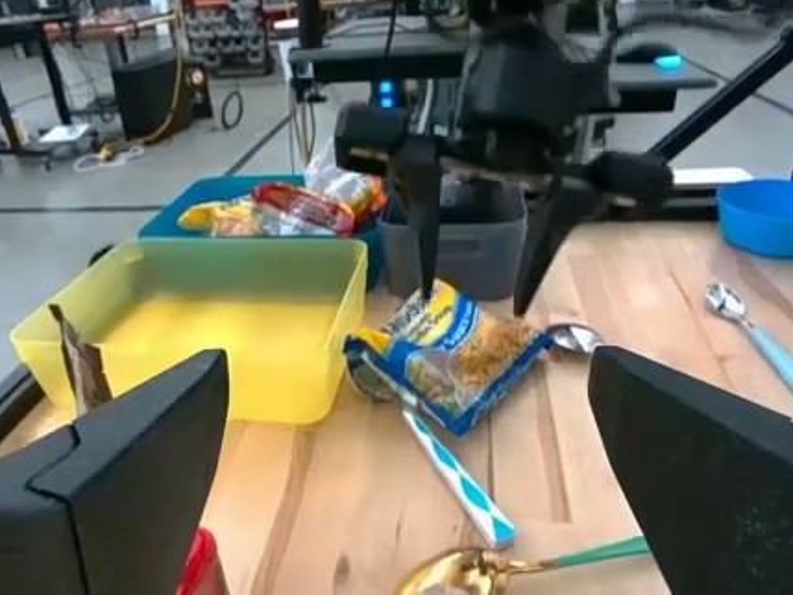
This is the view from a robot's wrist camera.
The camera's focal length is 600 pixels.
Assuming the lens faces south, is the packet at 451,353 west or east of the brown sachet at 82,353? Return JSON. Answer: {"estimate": "west"}
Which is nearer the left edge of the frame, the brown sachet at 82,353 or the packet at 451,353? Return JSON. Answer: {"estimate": "the brown sachet"}
